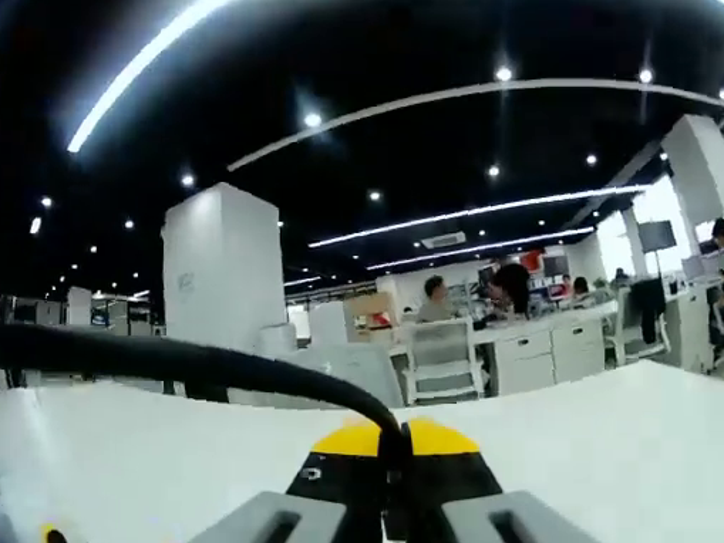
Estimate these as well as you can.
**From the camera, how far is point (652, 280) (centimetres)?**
About 123.3 cm.

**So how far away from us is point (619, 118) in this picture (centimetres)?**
About 234.6 cm.

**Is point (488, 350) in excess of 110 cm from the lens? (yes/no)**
Yes.

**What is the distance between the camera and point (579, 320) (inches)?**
About 64.8 in.

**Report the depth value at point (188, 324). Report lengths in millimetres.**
About 2592 mm.

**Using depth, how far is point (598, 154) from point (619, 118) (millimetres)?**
About 892 mm.

